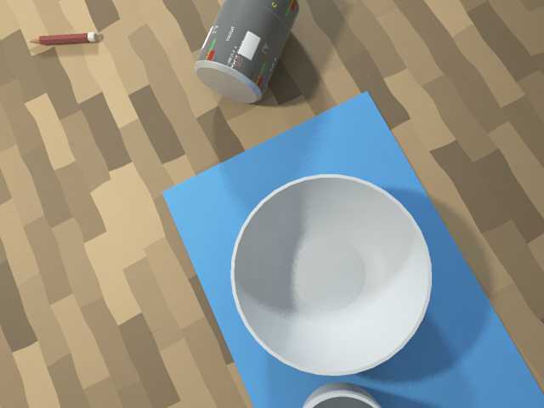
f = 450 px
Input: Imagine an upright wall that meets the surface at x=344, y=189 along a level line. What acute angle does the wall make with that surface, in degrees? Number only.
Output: 26
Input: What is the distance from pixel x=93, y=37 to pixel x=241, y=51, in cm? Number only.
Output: 20.5
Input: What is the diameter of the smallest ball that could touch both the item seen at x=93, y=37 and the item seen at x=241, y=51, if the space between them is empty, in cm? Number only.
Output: 14.6
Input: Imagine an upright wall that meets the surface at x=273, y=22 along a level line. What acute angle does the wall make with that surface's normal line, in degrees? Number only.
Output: 47
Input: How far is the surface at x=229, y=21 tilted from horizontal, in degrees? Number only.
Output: 16
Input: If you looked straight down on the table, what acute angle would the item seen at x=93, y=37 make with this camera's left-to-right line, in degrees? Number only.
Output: 0
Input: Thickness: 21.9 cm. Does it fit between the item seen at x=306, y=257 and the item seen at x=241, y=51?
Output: Nope.
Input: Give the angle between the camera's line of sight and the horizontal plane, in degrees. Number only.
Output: 77
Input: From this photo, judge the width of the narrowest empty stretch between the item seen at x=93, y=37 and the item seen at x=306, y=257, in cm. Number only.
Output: 29.1
